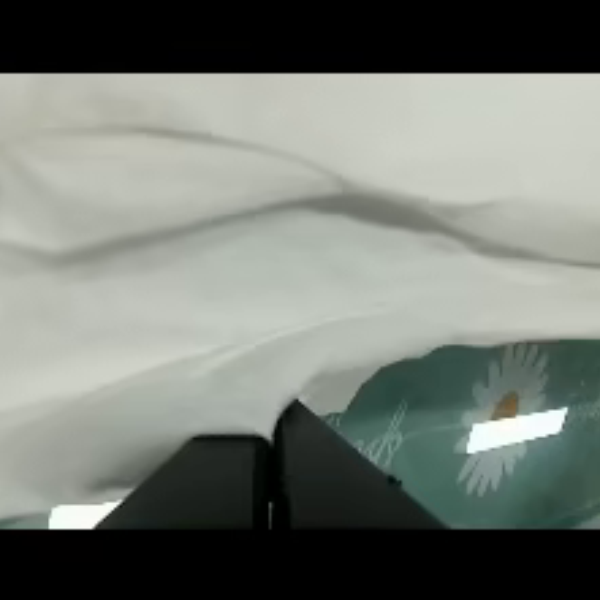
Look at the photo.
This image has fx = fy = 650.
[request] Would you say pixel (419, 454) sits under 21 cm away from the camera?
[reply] No.
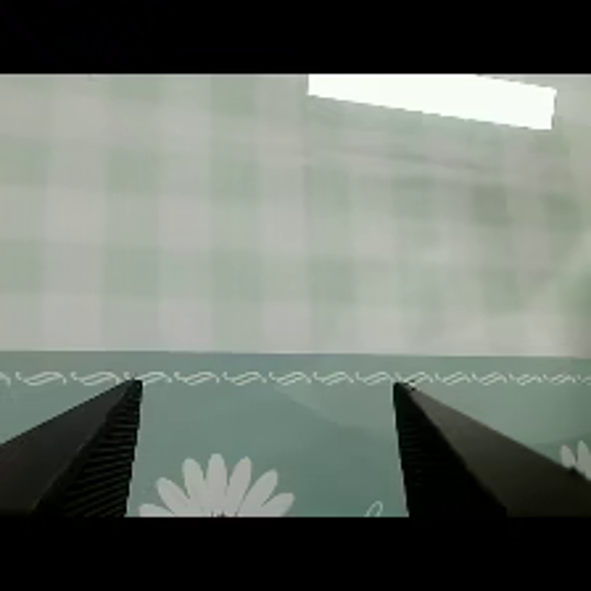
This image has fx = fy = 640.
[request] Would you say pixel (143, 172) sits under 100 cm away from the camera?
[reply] Yes.
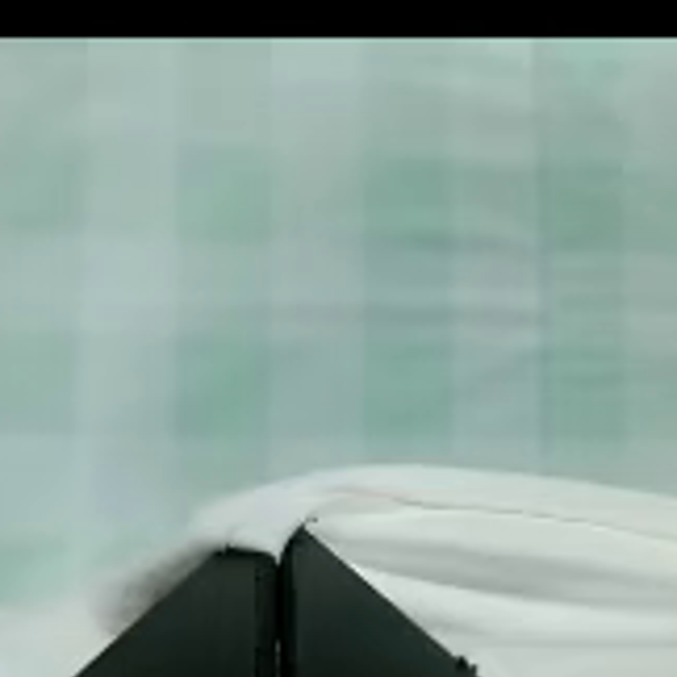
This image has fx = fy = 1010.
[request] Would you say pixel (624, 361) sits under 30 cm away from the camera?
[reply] No.
